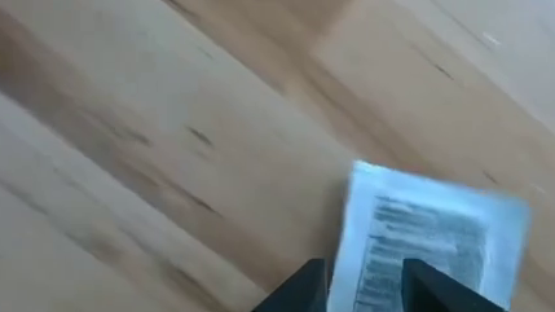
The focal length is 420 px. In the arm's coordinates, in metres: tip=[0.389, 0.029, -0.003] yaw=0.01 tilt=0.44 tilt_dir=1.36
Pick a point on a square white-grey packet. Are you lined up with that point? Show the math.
Square white-grey packet: pixel (439, 249)
Spot straight below the gripper: (367, 271)
Error right in the picture ≈ 0.020 m
Error up in the picture ≈ 0.006 m
Picture right, in the arm's axes = (cos(yaw), sin(yaw)) = (cos(0.01), sin(0.01)) = (1.000, 0.010)
Picture up, in the arm's axes = (-sin(yaw), cos(yaw)) = (-0.010, 1.000)
Move = error right · picture right + error up · picture up = 0.020 · (1.000, 0.010) + 0.006 · (-0.010, 1.000) = (0.020, 0.006) m
Goal = tip + move = (0.389, 0.029) + (0.020, 0.006) = (0.409, 0.035) m
Distance to move = √(0.020² + 0.006²) = 0.021 m
Lined up (within 0.02 m)? 0.021 ≥ 0.02, so no
